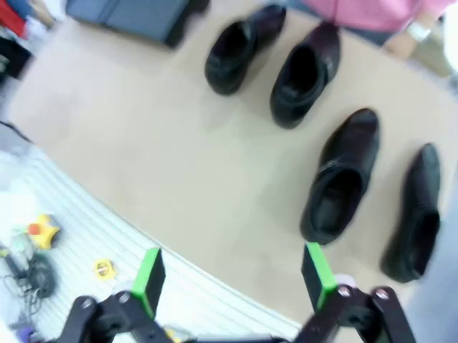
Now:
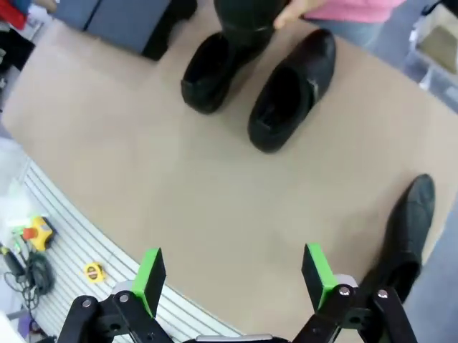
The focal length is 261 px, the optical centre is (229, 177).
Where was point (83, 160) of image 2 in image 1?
[99, 145]
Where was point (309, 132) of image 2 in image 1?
[324, 109]
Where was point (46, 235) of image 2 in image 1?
[53, 233]
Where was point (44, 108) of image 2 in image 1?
[56, 99]
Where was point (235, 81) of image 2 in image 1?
[252, 66]
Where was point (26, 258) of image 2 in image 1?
[29, 258]
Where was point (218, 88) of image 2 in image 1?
[240, 68]
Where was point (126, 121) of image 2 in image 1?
[146, 105]
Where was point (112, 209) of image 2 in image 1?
[130, 191]
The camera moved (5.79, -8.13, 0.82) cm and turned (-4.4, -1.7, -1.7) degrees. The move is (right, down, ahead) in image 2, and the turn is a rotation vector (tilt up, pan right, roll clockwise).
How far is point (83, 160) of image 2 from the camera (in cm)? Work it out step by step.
Same point in image 1: (99, 145)
Lens distortion: too large to triangulate
Depth ~ 52.2 cm
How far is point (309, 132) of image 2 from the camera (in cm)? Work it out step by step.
Same point in image 1: (324, 109)
Lens distortion: too large to triangulate
Depth ~ 44.1 cm
